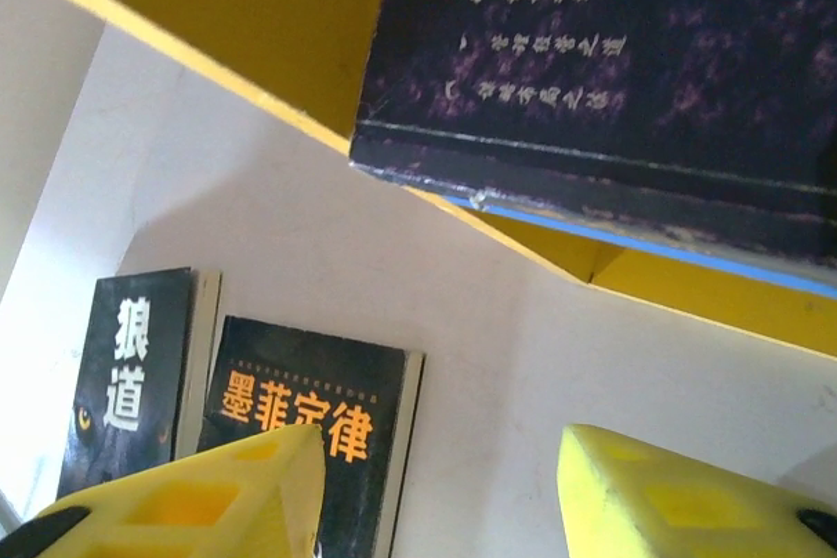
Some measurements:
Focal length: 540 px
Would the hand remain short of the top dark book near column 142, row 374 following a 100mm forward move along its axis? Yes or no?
Yes

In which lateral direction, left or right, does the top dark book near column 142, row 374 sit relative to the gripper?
Left

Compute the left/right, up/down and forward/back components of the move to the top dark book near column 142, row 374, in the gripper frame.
Left by 207mm, down by 170mm, forward by 229mm

